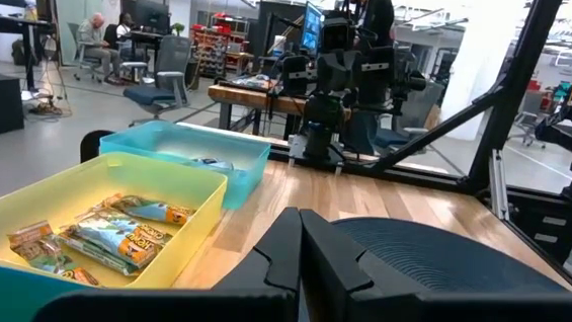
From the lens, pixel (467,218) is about 0.6 m away.
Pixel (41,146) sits 2.8 m from the camera.
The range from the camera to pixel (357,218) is 0.5 m.
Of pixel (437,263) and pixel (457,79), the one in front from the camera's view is pixel (437,263).
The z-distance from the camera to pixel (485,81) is 3.9 m.
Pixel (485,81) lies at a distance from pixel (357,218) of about 4.1 m.
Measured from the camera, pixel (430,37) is 4.3 m away.
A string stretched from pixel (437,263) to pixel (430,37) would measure 4.5 m.
